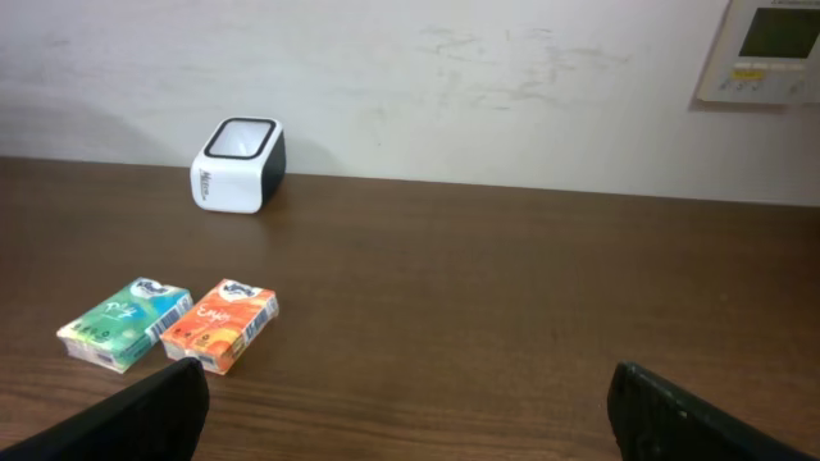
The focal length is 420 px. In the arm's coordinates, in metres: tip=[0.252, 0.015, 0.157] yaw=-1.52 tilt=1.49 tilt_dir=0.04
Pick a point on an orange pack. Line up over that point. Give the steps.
Orange pack: at (212, 334)
Spot straight below the gripper: below the image
Error right in the image ≈ -0.135 m
Error up in the image ≈ 0.156 m
Image right, in the arm's axes = (cos(yaw), sin(yaw)) = (cos(-1.52), sin(-1.52)) = (0.051, -0.999)
Image up, in the arm's axes = (-sin(yaw), cos(yaw)) = (0.999, 0.051)
Move = error right × image right + error up × image up = -0.135 × (0.051, -0.999) + 0.156 × (0.999, 0.051) = (0.149, 0.143) m
Target = tip + move = (0.252, 0.015) + (0.149, 0.143) = (0.401, 0.158) m
Distance to move = √(0.149² + 0.143²) = 0.207 m
Already lined up (within 0.02 m)? 0.207 ≥ 0.02, so no
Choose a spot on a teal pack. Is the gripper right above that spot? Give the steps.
Teal pack: at (112, 334)
Spot straight below the gripper: below the image
Error right in the image ≈ -0.209 m
Error up in the image ≈ 0.157 m
Image right, in the arm's axes = (cos(yaw), sin(yaw)) = (cos(-1.52), sin(-1.52)) = (0.051, -0.999)
Image up, in the arm's axes = (-sin(yaw), cos(yaw)) = (0.999, 0.051)
Move = error right × image right + error up × image up = -0.209 × (0.051, -0.999) + 0.157 × (0.999, 0.051) = (0.146, 0.217) m
Target = tip + move = (0.252, 0.015) + (0.146, 0.217) = (0.398, 0.232) m
Distance to move = √(0.146² + 0.217²) = 0.262 m
Lined up (within 0.02 m)? 0.262 ≥ 0.02, so no
